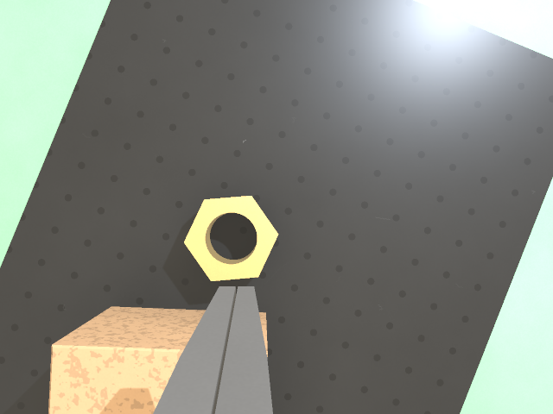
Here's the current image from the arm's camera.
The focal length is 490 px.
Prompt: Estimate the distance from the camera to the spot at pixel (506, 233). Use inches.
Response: 10.0 in

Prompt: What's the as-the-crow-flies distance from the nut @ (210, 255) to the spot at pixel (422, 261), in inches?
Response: 4.3 in

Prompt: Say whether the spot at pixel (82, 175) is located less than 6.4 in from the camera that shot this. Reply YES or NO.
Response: NO

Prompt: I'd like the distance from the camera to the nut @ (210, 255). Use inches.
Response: 9.0 in

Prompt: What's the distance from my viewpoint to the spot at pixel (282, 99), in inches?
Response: 9.9 in

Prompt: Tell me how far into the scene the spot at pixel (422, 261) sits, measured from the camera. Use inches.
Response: 9.9 in

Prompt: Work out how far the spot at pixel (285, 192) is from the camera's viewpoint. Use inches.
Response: 9.8 in

